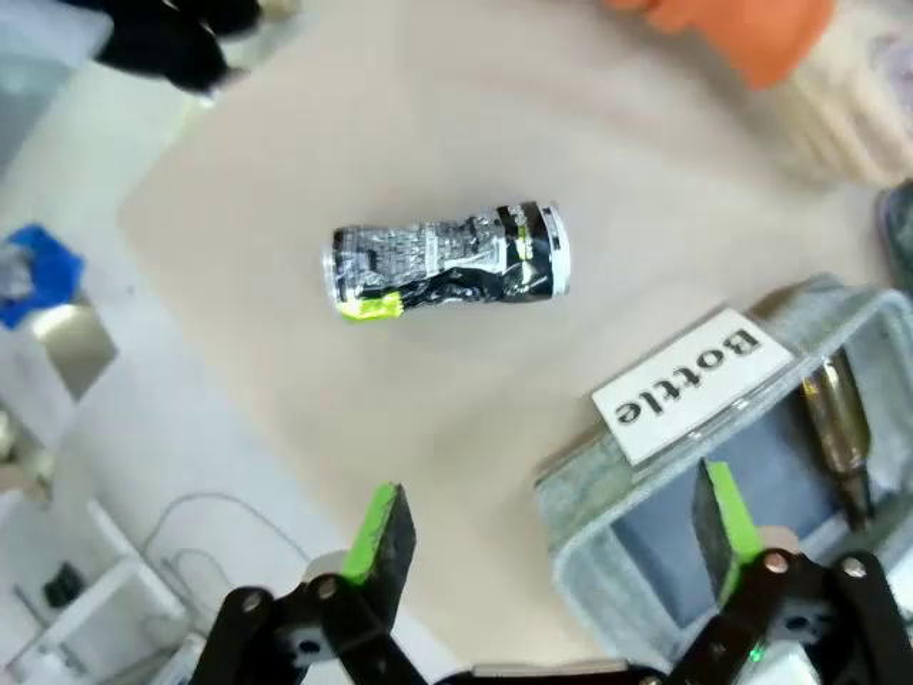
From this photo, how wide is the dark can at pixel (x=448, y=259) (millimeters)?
47 mm

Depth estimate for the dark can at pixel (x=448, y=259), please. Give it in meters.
0.274 m

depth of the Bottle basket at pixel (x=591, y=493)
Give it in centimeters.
27.5 cm

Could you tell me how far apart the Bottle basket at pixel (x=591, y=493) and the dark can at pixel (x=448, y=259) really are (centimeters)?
15.1 cm

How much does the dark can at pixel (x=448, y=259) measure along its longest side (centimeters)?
13.1 cm

